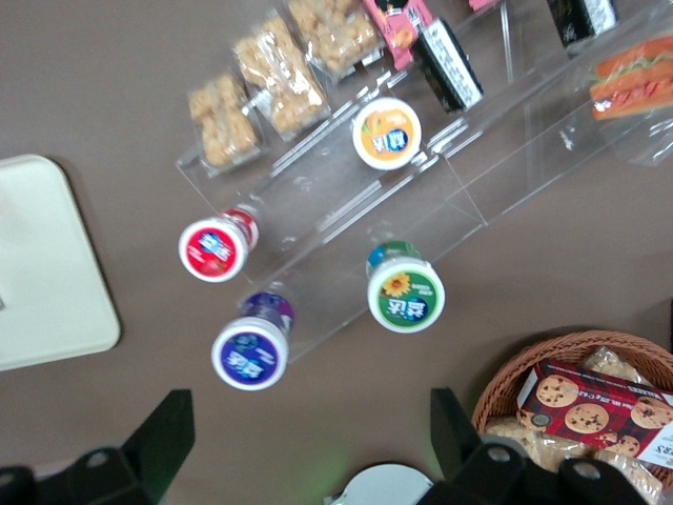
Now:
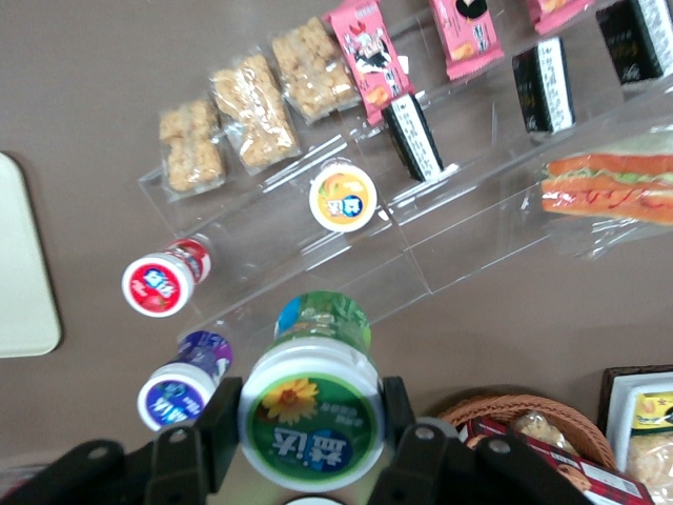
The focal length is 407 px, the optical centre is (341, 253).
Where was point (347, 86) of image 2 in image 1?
[370, 33]
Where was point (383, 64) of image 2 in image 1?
[403, 5]
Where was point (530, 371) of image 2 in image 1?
[592, 309]
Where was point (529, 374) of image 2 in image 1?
[591, 311]
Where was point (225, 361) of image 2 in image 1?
[288, 318]
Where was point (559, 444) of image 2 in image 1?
[635, 379]
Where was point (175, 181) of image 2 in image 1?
[212, 156]
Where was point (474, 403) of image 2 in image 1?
[539, 346]
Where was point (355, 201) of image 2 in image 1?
[400, 134]
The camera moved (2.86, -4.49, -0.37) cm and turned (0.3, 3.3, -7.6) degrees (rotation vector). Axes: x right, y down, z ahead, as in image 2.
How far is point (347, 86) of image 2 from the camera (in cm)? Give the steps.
Match in image 1: (370, 33)
Lens distortion: small
With the camera's turn undone = (370, 33) rotated by (-0.3, -3.3, 7.6) degrees = (375, 41)
Shift in y = 41 - 86 = -45 px
Pixels from centre = 41 - 253 = -212 px
Depth = (focal length × move down - pixels from centre × move ahead) / shift = (407 × (-4.49) - (-212) × (-0.37)) / (-45) = (-1827.43 - 78.44) / (-45) = -1905.87 / (-45) = 42.4 cm
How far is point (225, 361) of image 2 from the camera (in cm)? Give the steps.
Match in image 1: (288, 318)
Lens distortion: small
With the camera's turn undone = (288, 318) rotated by (-0.3, -3.3, 7.6) degrees = (256, 312)
Shift in y = 312 - 361 = -49 px
Pixels from centre = 312 - 253 = 59 px
Depth = (focal length × move down - pixels from centre × move ahead) / shift = (407 × (-4.49) - 59 × (-0.37)) / (-49) = (-1827.43 - (-21.83)) / (-49) = -1805.6 / (-49) = 36.8 cm
